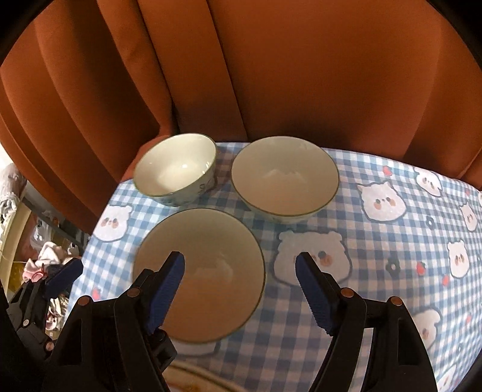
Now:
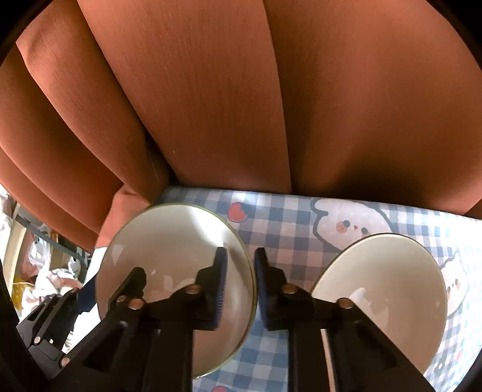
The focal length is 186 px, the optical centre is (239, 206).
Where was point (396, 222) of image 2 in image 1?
hidden
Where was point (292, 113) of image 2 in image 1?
[238, 93]
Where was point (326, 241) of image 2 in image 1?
hidden
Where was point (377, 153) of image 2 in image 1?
[288, 109]
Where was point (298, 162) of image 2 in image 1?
[247, 119]
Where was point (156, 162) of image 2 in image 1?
[175, 118]
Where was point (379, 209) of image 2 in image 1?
hidden
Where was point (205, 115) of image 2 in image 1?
[201, 95]
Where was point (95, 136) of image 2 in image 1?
[152, 99]
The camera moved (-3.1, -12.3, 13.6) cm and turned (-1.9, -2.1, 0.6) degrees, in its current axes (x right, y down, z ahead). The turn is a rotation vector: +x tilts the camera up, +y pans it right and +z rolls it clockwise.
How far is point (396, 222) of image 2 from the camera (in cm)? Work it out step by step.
Match in image 1: hidden, so can't triangulate
Estimated depth ~ 16.0 cm
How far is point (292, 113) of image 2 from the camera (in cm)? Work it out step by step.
Match in image 1: (238, 93)
Lens distortion: too large to triangulate
Estimated depth ~ 11.2 cm
